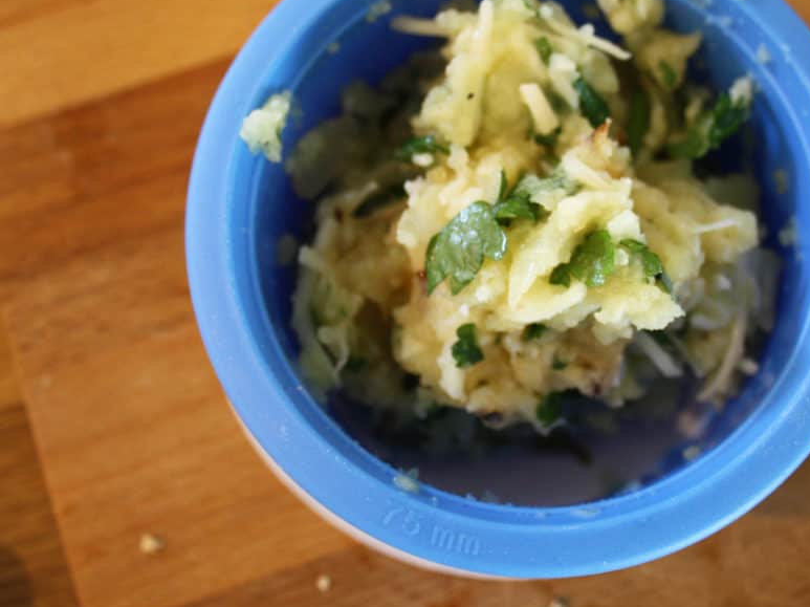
Measured from the camera, the green herb leaf at pixel (463, 246) is 18 cm away.
In the real scene, point (348, 272) and point (126, 435) are separated by 4 cm, point to point.
Looking through the camera, the bowl rim is about 18 cm away.
Point (126, 435) sits 21 cm from the camera.
The photo places point (91, 479) at a depth of 21 cm.
The z-distance from the camera to the mashed potato at pixel (526, 212) is 18 cm.
The 3D distance between the green herb leaf at pixel (463, 246) and the bowl rim at pixel (529, 526) comes to 4 cm.
